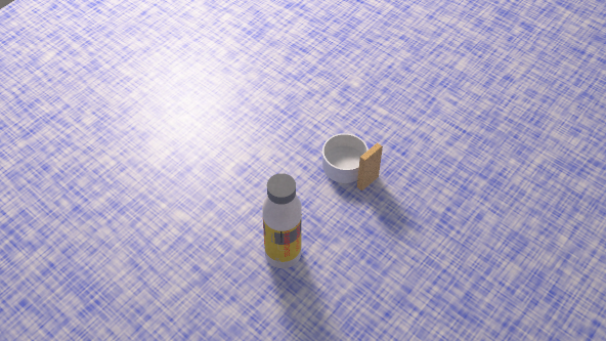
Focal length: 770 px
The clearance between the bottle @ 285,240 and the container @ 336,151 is 9.7 centimetres.
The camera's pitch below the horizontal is 54 deg.
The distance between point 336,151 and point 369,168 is 7.0 centimetres.
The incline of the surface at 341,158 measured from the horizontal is 0 deg.
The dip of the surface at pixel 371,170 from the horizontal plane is 90 deg.
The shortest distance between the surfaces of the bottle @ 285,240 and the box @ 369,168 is 10.7 centimetres.
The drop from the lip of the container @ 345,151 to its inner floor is 2.2 centimetres.
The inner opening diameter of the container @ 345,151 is 5.3 centimetres.
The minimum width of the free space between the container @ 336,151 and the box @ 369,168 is 0.5 centimetres.
